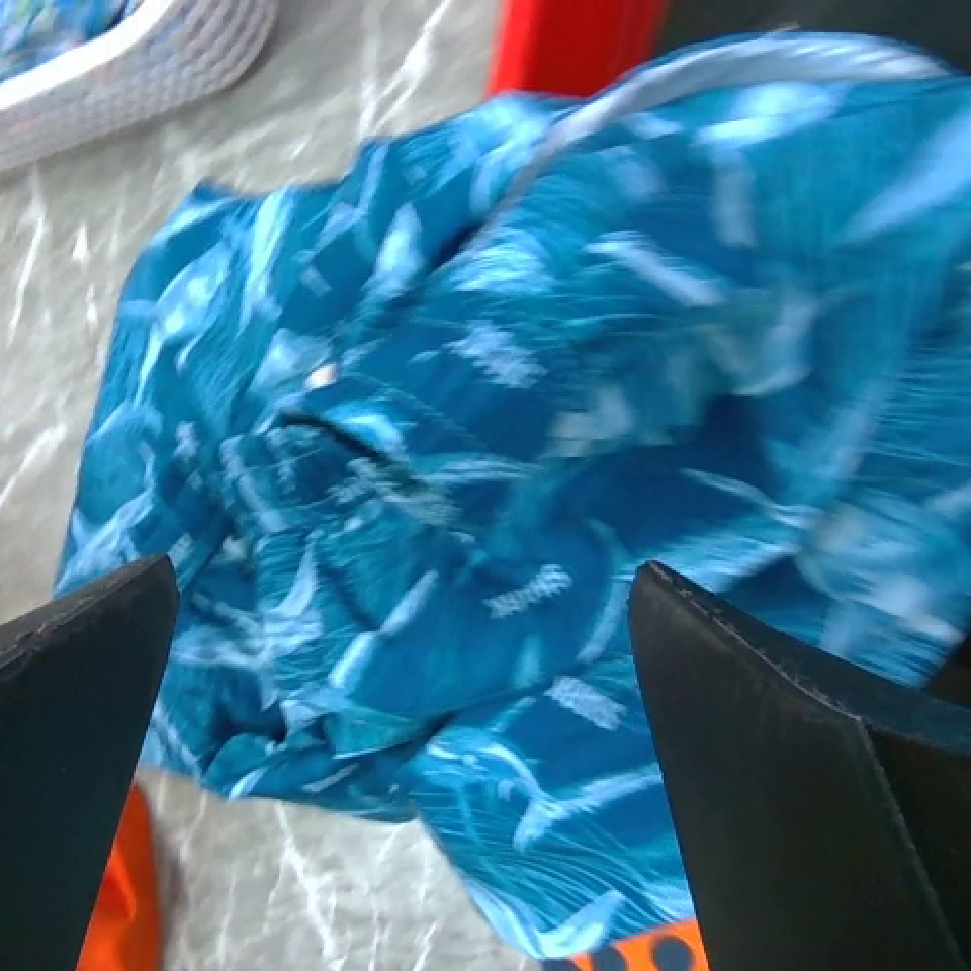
In which direction, right or left, would the white basket at pixel column 177, row 51 travel across the frame if it were taken away from the middle?
1) right
2) left
2
Using clock directions with 12 straight ahead, is the white basket at pixel column 177, row 51 nearer 3 o'clock or 9 o'clock for someone in front of the camera facing it?
1) 3 o'clock
2) 9 o'clock
1
